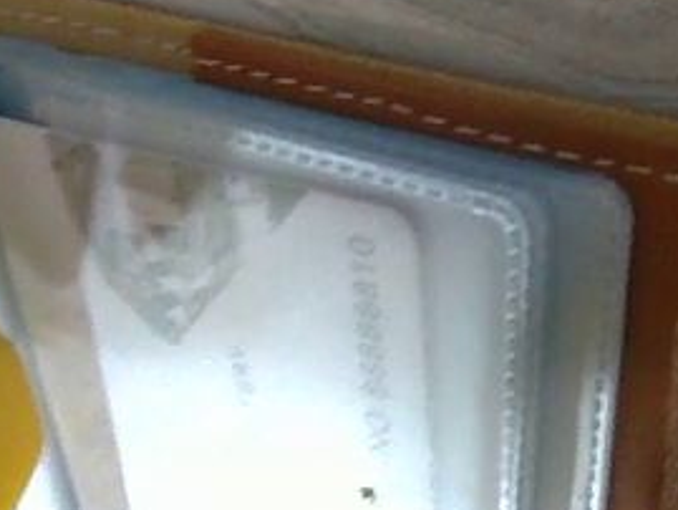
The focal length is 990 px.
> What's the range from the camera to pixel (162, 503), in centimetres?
Around 12.5 centimetres.
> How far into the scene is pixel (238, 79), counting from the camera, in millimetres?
Around 94 millimetres.
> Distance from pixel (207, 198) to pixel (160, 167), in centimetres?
Around 0.6 centimetres.
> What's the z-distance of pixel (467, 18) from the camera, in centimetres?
Around 8.3 centimetres.
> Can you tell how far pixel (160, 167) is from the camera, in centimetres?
Around 9.8 centimetres.
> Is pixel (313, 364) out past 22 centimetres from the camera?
No.
